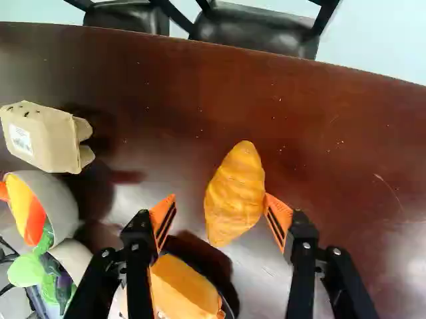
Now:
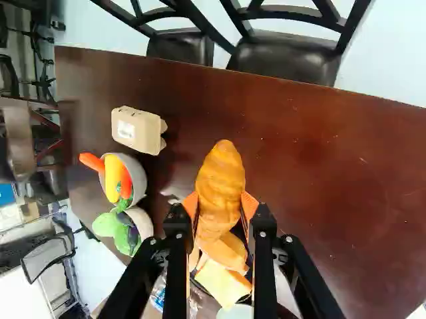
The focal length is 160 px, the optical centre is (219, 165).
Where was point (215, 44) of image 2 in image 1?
[170, 20]
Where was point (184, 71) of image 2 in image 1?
[104, 42]
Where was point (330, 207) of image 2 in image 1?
[329, 240]
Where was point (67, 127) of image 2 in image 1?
out of view
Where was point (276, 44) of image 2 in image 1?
[243, 20]
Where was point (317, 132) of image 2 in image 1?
[312, 136]
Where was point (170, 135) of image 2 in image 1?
[99, 141]
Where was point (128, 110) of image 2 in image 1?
[23, 107]
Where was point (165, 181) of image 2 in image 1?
[103, 206]
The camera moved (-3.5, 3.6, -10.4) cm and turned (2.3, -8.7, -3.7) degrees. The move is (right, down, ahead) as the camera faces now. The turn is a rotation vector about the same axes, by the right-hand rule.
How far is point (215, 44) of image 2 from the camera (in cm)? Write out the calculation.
Match in image 1: (170, 20)
Lens distortion: small
Without the rotation = (170, 20) rotated by (-2.3, 8.7, 3.7) degrees = (205, 33)
Disparity in y = 33 − 44 = -11 px
Pixels from centre = 33 − 165 = -132 px
Depth = (focal length × move down − pixels from centre × move ahead) ÷ disparity = (160 × 3.6 − (-132) × (-10.4)) ÷ (-11) = (576 − 1372.8) ÷ (-11) = -796.8 ÷ (-11) = 72.4 cm
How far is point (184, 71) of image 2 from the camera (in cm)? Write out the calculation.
Match in image 1: (104, 42)
Lens distortion: small
Without the rotation = (104, 42) rotated by (-2.3, 8.7, 3.7) degrees = (147, 56)
Disparity in x = 147 − 184 = -37 px
Pixels from centre = 147 − 219 = -72 px
Depth = (focal length × move right − pixels from centre × move ahead) ÷ disparity = (160 × (-3.5) − (-72) × (-10.4)) ÷ (-37) = (-560 − 748.8) ÷ (-37) = -1308.8 ÷ (-37) = 35.4 cm
